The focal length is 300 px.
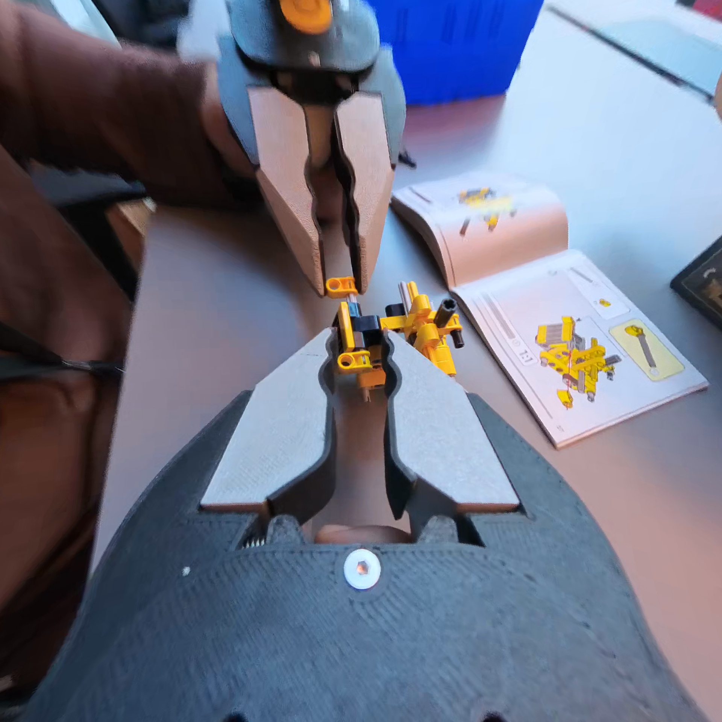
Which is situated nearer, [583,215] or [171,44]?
[583,215]

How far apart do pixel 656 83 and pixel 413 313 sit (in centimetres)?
47.9

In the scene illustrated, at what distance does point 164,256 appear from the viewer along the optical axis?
25.4cm

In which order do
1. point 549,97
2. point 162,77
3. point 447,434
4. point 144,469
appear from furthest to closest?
point 549,97
point 162,77
point 144,469
point 447,434

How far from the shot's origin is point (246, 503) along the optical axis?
0.06 metres

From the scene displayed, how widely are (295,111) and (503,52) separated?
320 mm

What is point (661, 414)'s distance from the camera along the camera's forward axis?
16.8cm

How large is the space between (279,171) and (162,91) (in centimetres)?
17.2

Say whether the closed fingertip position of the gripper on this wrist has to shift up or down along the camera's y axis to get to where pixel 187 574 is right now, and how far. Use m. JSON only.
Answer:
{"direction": "down", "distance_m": 0.051}

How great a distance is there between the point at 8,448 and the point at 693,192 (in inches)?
21.48

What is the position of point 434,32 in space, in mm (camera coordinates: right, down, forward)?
(72, -321, 296)

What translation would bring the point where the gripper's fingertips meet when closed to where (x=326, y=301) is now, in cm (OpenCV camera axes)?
(-2.5, -3.0, 6.9)

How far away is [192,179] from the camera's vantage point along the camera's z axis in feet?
0.85

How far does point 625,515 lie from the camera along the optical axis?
0.15m

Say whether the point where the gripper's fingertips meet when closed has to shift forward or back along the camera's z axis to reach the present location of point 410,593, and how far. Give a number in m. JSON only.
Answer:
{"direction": "back", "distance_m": 0.106}

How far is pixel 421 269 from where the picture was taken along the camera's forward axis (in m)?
0.23

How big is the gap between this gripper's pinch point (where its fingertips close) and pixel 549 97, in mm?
410

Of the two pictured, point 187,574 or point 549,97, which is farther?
point 549,97

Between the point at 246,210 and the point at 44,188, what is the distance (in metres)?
0.30

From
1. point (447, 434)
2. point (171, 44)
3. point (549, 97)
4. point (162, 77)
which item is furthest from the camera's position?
point (171, 44)

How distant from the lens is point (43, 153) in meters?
0.27

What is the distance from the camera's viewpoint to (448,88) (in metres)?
0.34

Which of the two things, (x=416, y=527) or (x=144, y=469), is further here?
(x=144, y=469)

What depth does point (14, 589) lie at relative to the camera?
0.637 ft

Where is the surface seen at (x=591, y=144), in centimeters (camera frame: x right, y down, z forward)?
(22.8, -21.4, 29.9)

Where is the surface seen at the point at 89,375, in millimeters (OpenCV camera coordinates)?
(-215, 11, 240)

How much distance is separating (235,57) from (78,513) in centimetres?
31.0
